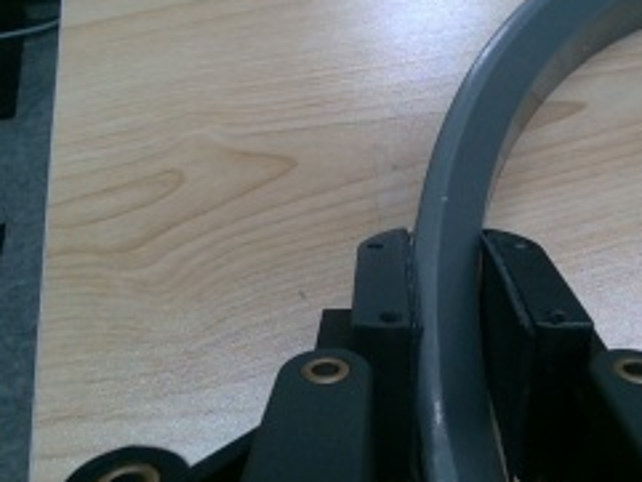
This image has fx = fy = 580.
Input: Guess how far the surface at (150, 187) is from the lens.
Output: 5.4 inches from the camera.
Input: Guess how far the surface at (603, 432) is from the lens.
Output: 2.4 inches from the camera.
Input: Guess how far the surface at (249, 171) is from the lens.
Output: 5.4 inches from the camera.
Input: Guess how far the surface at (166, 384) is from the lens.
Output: 4.4 inches from the camera.
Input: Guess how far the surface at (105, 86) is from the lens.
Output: 6.1 inches from the camera.
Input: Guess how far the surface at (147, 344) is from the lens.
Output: 4.6 inches from the camera.
